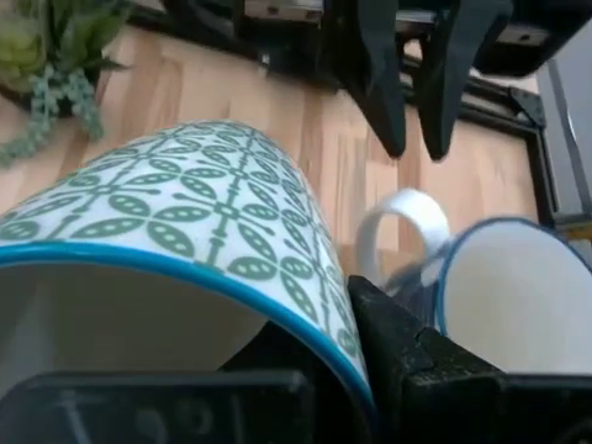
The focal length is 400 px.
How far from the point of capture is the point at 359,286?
3.79 inches

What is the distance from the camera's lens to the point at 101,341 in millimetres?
122

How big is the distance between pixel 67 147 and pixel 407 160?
0.39m

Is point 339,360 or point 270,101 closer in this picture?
point 339,360

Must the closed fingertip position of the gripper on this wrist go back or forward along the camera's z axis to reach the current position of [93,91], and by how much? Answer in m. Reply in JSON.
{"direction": "forward", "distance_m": 0.254}

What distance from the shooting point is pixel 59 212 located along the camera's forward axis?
69mm

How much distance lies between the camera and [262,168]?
4.44 inches

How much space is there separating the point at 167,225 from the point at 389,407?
0.05 m

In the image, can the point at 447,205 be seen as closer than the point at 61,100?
No

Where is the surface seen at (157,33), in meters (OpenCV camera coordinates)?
(-0.164, -0.222, 0.472)

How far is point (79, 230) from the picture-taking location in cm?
6.3

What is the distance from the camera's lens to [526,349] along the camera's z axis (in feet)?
0.57

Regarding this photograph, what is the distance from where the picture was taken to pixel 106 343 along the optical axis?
0.404 ft

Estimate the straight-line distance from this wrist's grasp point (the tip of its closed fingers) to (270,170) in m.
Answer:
0.04

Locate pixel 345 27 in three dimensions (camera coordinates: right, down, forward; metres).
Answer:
(0.023, -0.091, 0.187)

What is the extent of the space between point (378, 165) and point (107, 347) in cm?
42.5

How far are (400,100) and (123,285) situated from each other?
133 mm

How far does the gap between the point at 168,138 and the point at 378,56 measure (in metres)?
0.10

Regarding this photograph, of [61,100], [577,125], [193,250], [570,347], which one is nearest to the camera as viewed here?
[193,250]

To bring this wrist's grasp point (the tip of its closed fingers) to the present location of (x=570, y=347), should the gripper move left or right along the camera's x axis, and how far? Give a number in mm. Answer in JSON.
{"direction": "right", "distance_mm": 105}

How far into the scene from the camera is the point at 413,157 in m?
0.52

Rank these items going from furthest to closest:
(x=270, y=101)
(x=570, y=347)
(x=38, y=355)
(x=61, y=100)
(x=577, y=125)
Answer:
(x=577, y=125) > (x=270, y=101) > (x=61, y=100) > (x=570, y=347) > (x=38, y=355)

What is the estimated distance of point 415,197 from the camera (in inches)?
6.73

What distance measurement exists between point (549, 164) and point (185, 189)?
0.64m

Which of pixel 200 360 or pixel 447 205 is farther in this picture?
pixel 447 205

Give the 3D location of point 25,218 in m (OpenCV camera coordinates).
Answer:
(-0.046, -0.001, 0.068)

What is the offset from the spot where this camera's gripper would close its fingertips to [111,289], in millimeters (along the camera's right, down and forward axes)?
(-67, 1, 12)
